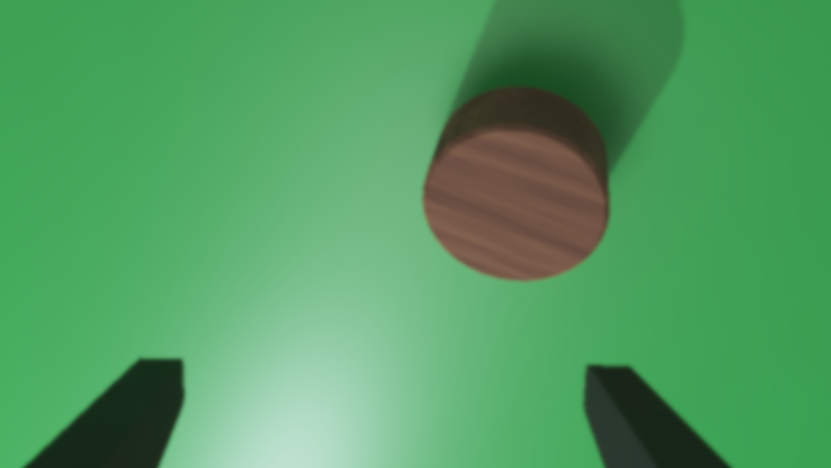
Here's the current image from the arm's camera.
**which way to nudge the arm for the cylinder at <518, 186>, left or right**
right

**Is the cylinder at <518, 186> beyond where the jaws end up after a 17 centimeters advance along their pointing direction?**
no

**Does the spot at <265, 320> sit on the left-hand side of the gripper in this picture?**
yes

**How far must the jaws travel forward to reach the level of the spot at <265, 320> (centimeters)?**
~14 centimeters

